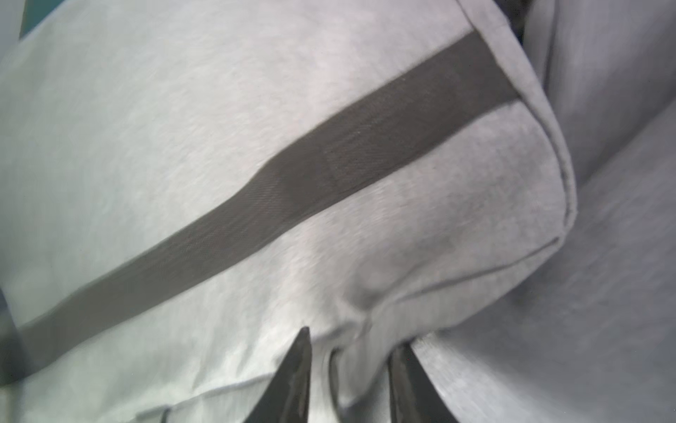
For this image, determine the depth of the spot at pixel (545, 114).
10.3 cm
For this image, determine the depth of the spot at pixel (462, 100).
10.7 cm
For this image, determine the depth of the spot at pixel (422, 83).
11.0 cm
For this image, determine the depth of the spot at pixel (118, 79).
17.2 cm
